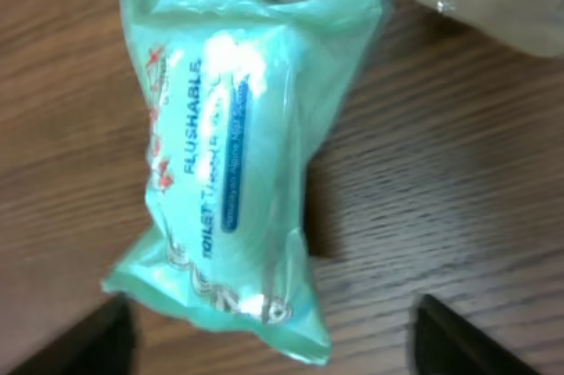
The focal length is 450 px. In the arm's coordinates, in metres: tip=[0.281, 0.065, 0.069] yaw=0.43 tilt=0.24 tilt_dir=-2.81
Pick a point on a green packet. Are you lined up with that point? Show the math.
Green packet: pixel (245, 58)
Spot straight below the gripper: (322, 166)
Gap right in the image ≈ -0.016 m
Gap up in the image ≈ 0.047 m
Image right, in the arm's axes = (cos(yaw), sin(yaw)) = (cos(0.43), sin(0.43)) = (0.909, 0.417)
Image up, in the arm's axes = (-sin(yaw), cos(yaw)) = (-0.417, 0.909)
Move = gap right * image right + gap up * image up = -0.016 * (0.909, 0.417) + 0.047 * (-0.417, 0.909) = (-0.034, 0.036) m
New position = tip + move = (0.281, 0.065) + (-0.034, 0.036) = (0.247, 0.101) m
Length of the move = sqrt((-0.034)^2 + 0.036^2) = 0.050 m
Lined up (within 0.02 m)? 0.050 >= 0.02, so no
